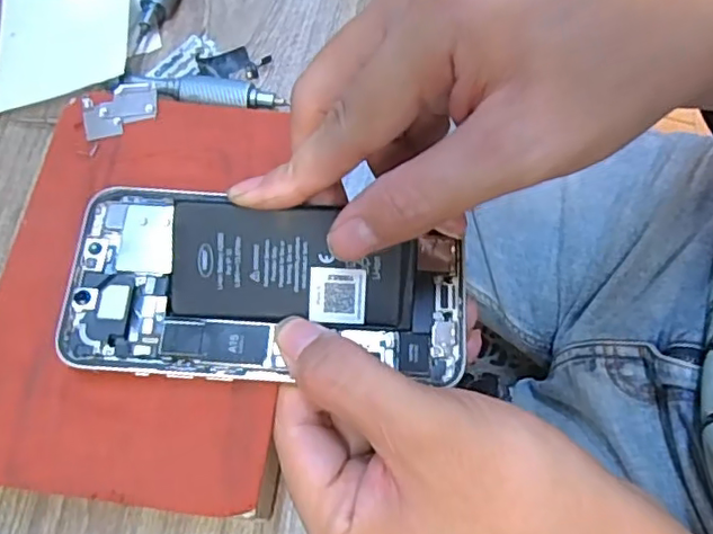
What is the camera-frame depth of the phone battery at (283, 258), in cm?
23.3
